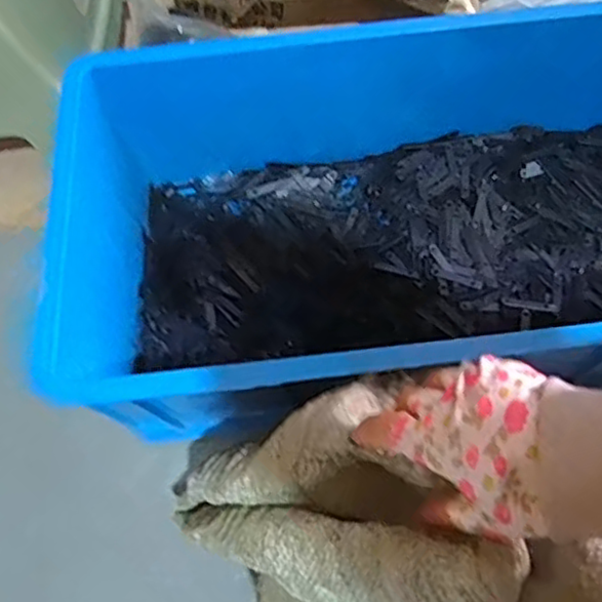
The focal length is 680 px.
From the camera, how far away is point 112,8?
0.733m

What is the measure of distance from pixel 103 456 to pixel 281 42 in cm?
42.9

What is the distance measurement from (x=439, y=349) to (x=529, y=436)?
0.432 feet

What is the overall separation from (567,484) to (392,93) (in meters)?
0.470

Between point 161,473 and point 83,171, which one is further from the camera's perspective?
point 161,473

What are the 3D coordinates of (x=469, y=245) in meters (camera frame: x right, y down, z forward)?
(0.168, -0.056, 0.662)

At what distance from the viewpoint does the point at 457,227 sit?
2.199ft

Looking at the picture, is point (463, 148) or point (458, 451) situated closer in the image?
point (458, 451)

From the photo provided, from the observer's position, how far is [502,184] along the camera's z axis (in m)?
0.687

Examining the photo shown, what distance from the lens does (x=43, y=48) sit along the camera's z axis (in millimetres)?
626

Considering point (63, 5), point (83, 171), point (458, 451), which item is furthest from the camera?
point (63, 5)

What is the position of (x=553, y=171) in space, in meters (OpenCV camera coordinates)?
(0.270, -0.138, 0.694)

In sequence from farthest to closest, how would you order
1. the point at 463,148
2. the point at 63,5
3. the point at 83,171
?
the point at 463,148 → the point at 63,5 → the point at 83,171

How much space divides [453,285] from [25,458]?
0.442m

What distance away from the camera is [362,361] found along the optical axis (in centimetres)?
47.0

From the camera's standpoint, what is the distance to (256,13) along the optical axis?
73.5 centimetres

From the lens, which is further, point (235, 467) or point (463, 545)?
point (235, 467)

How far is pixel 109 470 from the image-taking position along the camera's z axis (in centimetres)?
69.7

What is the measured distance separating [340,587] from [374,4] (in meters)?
0.574

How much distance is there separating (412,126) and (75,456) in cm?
47.6

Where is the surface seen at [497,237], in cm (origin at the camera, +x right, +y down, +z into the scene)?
(20.0, -6.5, 67.2)

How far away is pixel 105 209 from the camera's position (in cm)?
61.1

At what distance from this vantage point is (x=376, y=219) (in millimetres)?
698
